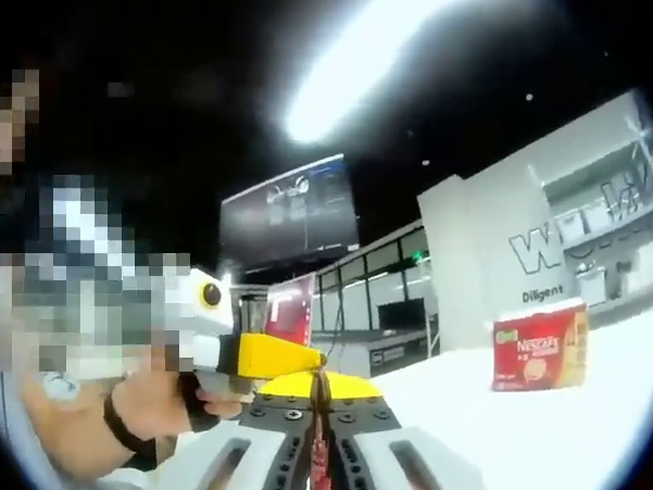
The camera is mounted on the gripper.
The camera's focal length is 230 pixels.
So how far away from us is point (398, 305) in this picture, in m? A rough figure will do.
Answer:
about 3.36 metres
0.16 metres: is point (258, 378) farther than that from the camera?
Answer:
no
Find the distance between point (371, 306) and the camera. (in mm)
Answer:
about 4445 millimetres
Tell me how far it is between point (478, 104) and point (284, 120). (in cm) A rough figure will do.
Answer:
about 189 centimetres
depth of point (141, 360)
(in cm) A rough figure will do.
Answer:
about 13 centimetres
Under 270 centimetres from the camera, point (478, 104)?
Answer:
yes
